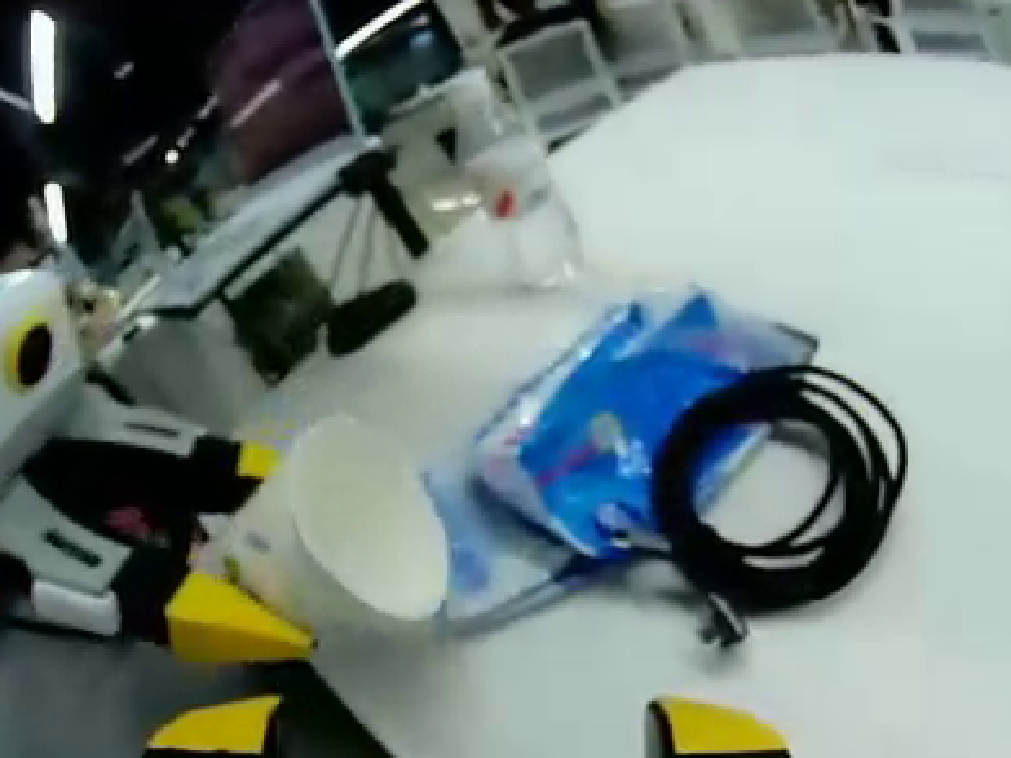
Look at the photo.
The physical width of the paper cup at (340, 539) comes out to 6.7 cm.
